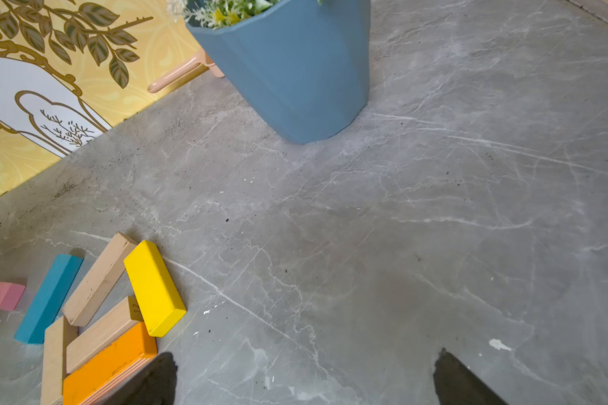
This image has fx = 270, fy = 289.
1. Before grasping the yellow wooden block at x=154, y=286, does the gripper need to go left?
Yes.
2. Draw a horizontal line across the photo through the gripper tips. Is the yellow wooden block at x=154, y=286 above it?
Yes.
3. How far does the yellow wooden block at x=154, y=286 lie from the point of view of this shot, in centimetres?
24.4 centimetres.
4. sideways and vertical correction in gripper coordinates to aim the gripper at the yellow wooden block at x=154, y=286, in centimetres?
Left: 13.5 centimetres; down: 7.5 centimetres.
